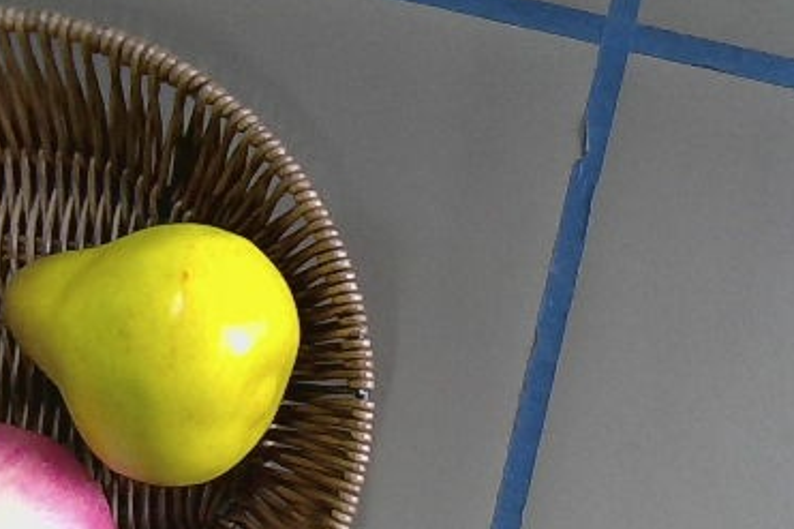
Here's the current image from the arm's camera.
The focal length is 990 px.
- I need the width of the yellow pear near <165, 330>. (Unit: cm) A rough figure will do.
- ~7 cm.
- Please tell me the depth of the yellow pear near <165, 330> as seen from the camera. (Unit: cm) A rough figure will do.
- ~27 cm.
